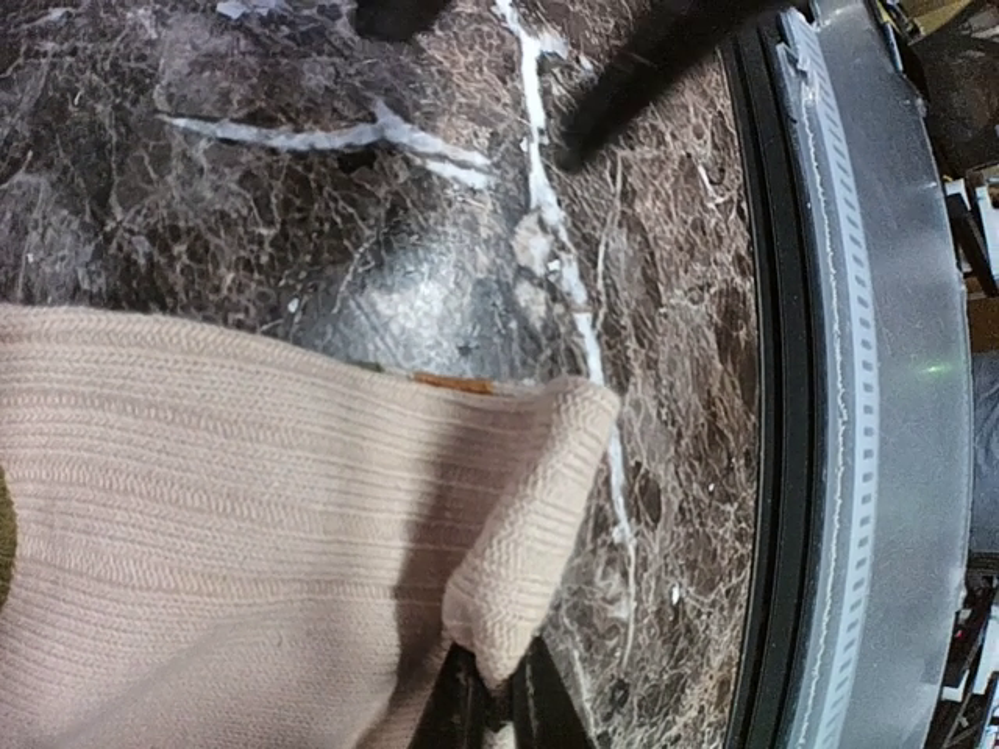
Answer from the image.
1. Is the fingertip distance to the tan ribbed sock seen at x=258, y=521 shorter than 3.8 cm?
No
